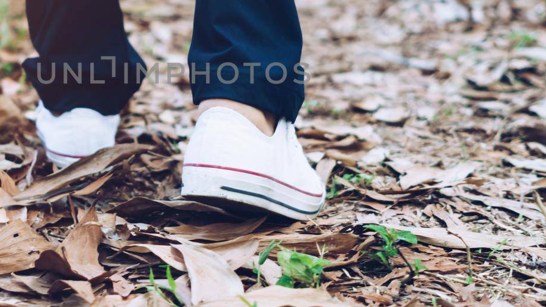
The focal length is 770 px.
Q1. The white sneaker located at [250, 166] is how far from the camera, in centimeters?
A1. Approximately 84.8 centimeters.

Q2. Can I get the width of the white sneaker located at [250, 166], in centimeters?
A2. Approximately 10.4 centimeters.

Q3. Report the depth value at the sneaker rubber sole located at [247, 190]. (Unit: centimeters)
A3. Approximately 85.5 centimeters.

Q4. How far do you reckon the white sneaker located at [250, 166] is from the sneaker rubber sole located at [247, 190], in centimeters?
A4. Approximately 2.8 centimeters.

